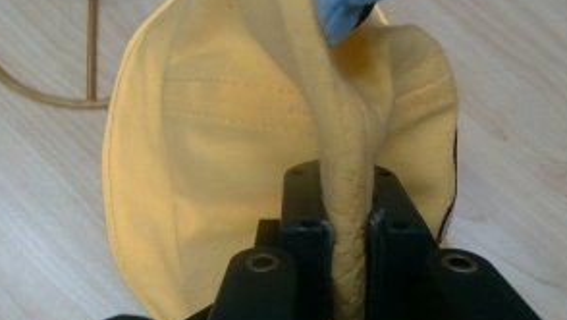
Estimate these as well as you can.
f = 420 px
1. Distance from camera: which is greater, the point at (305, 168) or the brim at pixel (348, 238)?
point at (305, 168)
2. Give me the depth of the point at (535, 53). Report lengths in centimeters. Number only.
31.7
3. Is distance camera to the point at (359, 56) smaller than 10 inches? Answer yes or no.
Yes.
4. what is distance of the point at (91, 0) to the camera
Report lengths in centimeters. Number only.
29.1
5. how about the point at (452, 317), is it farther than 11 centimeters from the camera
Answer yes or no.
No.
